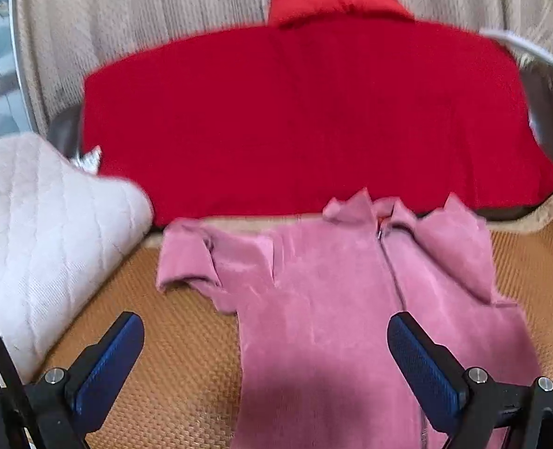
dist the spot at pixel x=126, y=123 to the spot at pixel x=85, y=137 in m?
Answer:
0.176 m
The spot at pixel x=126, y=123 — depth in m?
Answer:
0.698 m
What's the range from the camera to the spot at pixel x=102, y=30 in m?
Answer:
0.749 m
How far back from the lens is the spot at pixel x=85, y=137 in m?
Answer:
0.724 m
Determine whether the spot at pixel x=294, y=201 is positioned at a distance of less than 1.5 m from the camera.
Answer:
yes
